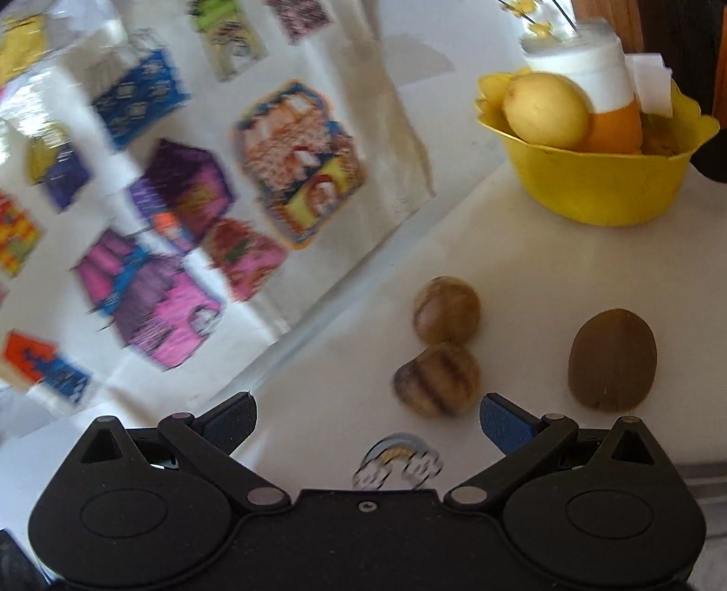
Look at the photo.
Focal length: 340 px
Operator: camera distance: the spot at <147, 53> less than the spot at <356, 265>? Write 1 for yes and 0 for no.
Robot: 1
Operator: depth of the spot at <272, 431>
No need to be exact. Say it as you would aloud.
Robot: Ten inches.
Operator: Work out how far the spot at <272, 431> is from the spot at <192, 123>. No need to be exact. Say it as you would aloud.
Robot: Nine inches.
Operator: If you measured from the camera, would the spot at <603, 210> or the spot at <578, 473> be closer?
Robot: The spot at <578, 473>.
Operator: Is the spot at <192, 123> farther from the camera than the spot at <445, 575>, or is it the other way around?
Robot: The spot at <192, 123>.
